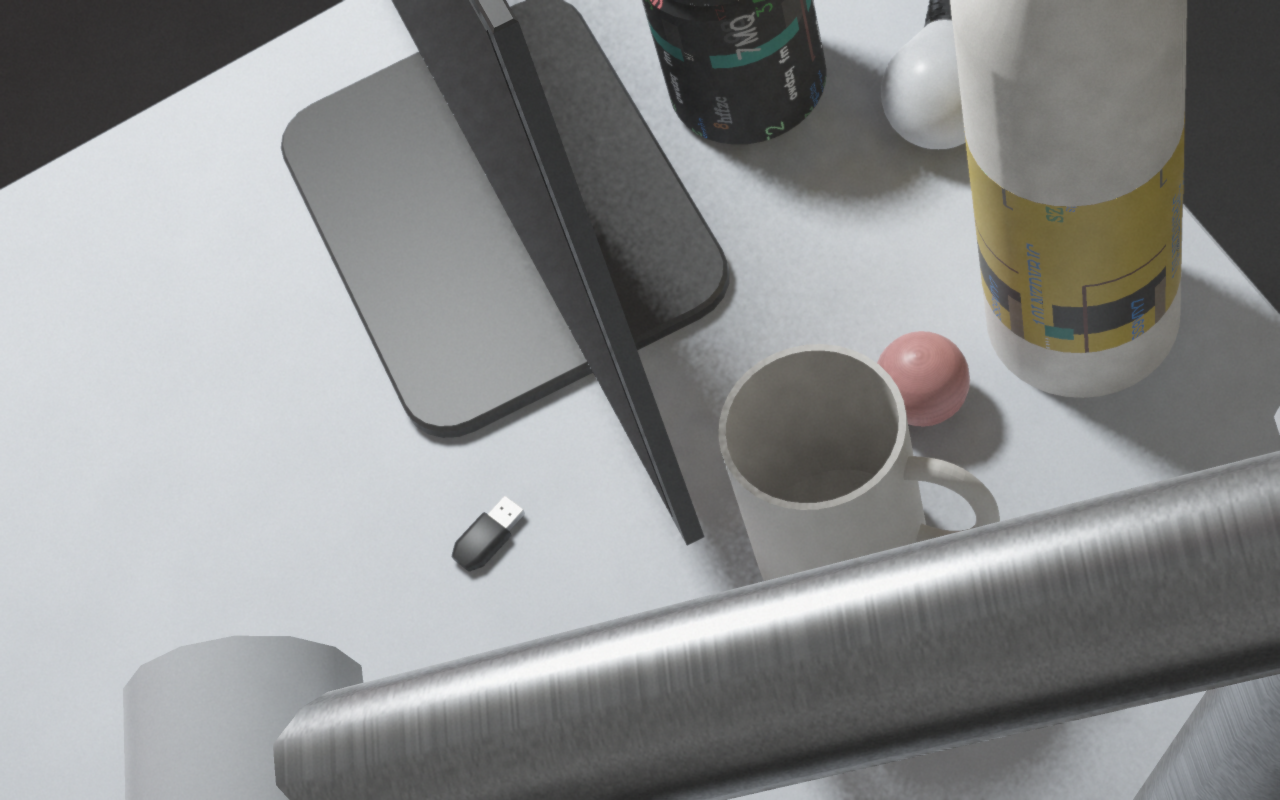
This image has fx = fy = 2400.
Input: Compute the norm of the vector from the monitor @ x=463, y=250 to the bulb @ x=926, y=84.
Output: 9.4 inches
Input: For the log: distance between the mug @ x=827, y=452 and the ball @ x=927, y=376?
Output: 2.2 inches
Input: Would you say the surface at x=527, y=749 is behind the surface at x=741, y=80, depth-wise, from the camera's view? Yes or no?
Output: no
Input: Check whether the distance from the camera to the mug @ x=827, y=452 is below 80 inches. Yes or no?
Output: yes
